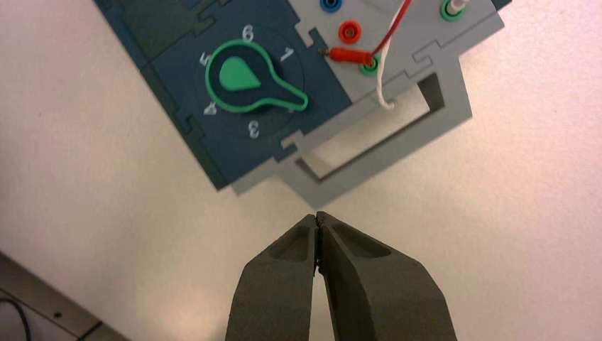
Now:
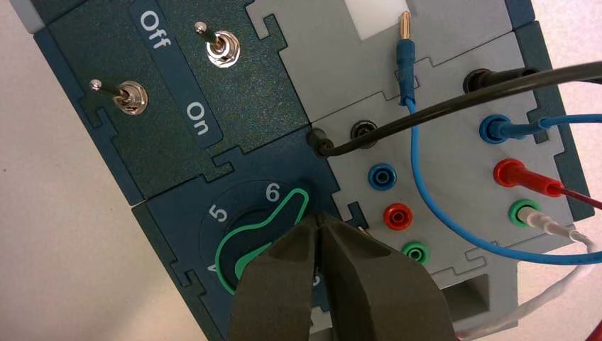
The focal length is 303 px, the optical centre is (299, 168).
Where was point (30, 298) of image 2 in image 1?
[68, 231]
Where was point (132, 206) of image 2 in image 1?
[139, 68]
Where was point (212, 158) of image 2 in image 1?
[198, 15]
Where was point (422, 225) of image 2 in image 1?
[371, 35]
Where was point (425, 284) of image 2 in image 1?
on the gripper
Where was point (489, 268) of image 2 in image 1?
[435, 66]
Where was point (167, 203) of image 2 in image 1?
[167, 59]
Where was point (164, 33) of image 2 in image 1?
out of view
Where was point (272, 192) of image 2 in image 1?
[247, 32]
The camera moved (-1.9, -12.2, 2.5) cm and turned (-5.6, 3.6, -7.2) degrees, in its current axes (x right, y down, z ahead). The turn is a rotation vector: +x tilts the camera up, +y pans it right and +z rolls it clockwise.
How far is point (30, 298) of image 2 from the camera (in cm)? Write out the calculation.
Match in image 1: (68, 231)
Lens distortion: small
With the camera's turn undone = (68, 231) rotated by (5.6, -3.6, 7.2) degrees = (35, 171)
Parallax in y = 171 - 298 = -127 px
Pixels from centre = 171 - 168 = 3 px
Depth = (focal length * move down - pixels from centre * move ahead) / parallax = (303 * (-12.2) - 3 * 2.5) / (-127) = (-3696.6 - 7.5) / (-127) = -3704.1 / (-127) = 29.2 cm
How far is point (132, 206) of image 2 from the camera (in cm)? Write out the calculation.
Match in image 1: (139, 68)
Lens distortion: small
With the camera's turn undone = (139, 68) rotated by (5.6, -3.6, 7.2) degrees = (123, 7)
Parallax in y = 7 - 206 = -199 px
Pixels from centre = 7 - 168 = -161 px
Depth = (focal length * move down - pixels from centre * move ahead) / parallax = (303 * (-12.2) - (-161) * 2.5) / (-199) = (-3696.6 - (-402.5)) / (-199) = -3294.1 / (-199) = 16.6 cm
